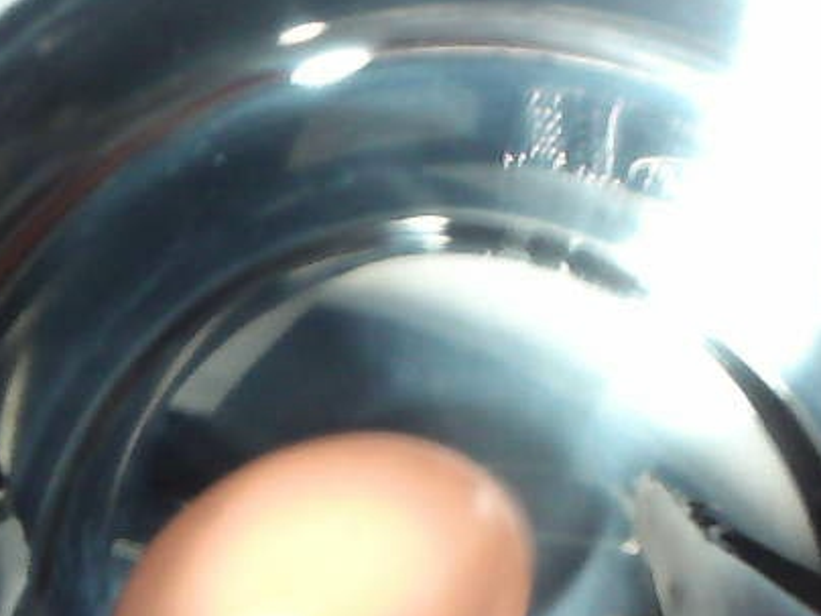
**How far to the left or right of where the gripper is pointing is the reddish-brown egg?**
left by 2 mm

